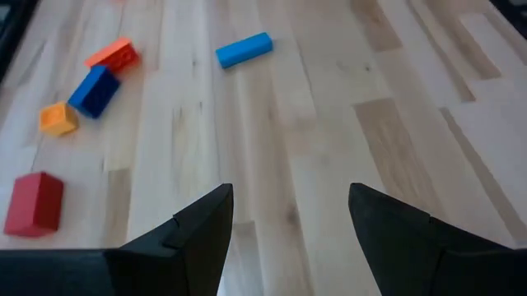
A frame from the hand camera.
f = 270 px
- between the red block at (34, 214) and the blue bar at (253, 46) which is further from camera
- the blue bar
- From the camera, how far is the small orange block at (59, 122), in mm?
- about 322 mm
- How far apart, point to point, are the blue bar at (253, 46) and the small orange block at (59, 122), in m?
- about 0.26 m
